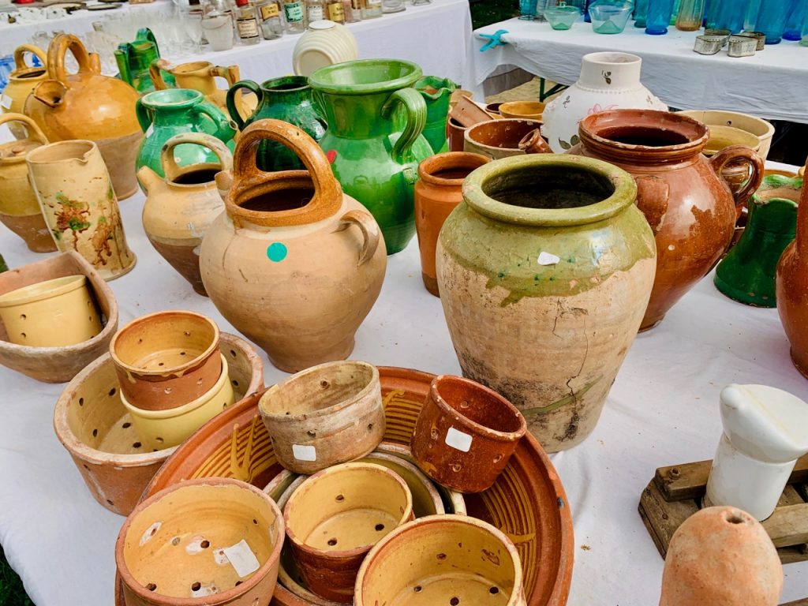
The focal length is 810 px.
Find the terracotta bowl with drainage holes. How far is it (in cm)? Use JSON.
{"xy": [114, 428], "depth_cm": 98.6}
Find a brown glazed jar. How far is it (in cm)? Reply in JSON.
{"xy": [673, 192], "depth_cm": 94.6}
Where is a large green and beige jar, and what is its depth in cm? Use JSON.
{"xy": [545, 285], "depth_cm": 79.9}
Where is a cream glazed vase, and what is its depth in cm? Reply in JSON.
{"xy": [292, 253], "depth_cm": 93.8}
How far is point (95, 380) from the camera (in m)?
0.954
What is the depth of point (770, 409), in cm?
73.6
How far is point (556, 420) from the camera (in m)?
0.904
